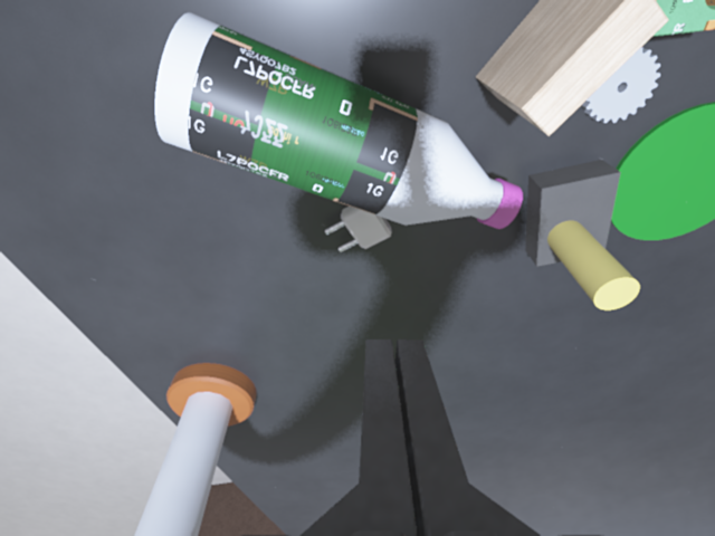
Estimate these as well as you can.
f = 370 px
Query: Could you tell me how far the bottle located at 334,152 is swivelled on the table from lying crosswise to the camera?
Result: 22°.
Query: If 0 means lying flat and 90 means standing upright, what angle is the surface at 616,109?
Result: 0°.
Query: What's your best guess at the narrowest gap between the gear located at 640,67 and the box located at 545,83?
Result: 33 millimeters.
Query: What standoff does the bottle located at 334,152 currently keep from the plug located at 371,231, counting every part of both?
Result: 10 millimeters.
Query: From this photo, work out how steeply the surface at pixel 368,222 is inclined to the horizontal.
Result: 0°.
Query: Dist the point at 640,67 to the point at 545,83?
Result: 113 millimeters.
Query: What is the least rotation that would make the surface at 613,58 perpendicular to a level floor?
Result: 90°.
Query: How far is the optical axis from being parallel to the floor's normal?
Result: 37°.
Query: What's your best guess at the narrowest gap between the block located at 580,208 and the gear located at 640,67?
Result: 28 millimeters.
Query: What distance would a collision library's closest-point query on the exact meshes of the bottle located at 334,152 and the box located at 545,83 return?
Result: 28 millimeters.
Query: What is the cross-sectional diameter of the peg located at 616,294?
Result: 25 millimeters.
